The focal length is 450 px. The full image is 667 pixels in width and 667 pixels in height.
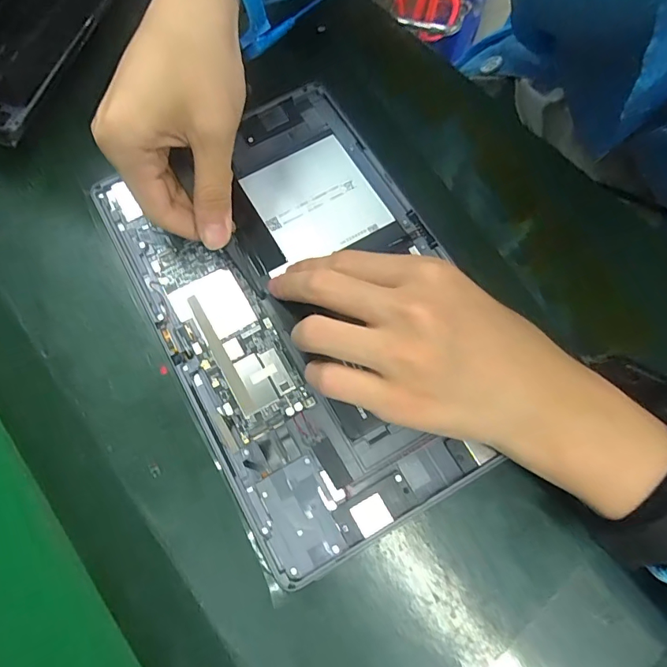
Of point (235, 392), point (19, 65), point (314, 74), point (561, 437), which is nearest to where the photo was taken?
point (561, 437)

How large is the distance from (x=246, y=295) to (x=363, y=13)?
0.249 m

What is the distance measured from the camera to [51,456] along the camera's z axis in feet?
0.812

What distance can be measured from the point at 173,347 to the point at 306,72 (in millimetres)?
271

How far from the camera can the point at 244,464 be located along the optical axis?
228 mm

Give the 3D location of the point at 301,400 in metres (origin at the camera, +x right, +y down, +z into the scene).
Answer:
(-0.018, 0.036, 0.239)

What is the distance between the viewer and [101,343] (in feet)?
0.880

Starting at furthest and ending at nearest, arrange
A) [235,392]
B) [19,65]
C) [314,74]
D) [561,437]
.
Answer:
[314,74]
[19,65]
[235,392]
[561,437]

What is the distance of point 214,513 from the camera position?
251 mm

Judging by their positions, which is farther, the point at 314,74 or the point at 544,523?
the point at 314,74

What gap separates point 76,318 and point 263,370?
13.3 cm

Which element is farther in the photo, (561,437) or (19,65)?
(19,65)

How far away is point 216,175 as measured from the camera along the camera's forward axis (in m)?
0.223

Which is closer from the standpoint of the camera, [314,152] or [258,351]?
[258,351]

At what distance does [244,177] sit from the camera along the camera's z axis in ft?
0.902

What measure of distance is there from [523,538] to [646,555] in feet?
0.180

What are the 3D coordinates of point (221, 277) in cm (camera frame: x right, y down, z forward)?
(-6.6, -3.3, 25.7)

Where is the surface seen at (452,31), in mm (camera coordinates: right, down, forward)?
(191, -492, 737)

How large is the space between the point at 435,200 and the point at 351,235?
0.651 ft

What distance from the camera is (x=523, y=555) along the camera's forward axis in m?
0.250

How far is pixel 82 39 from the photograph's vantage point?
303 millimetres

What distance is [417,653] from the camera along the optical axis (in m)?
0.238

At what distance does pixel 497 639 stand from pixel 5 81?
0.430 metres
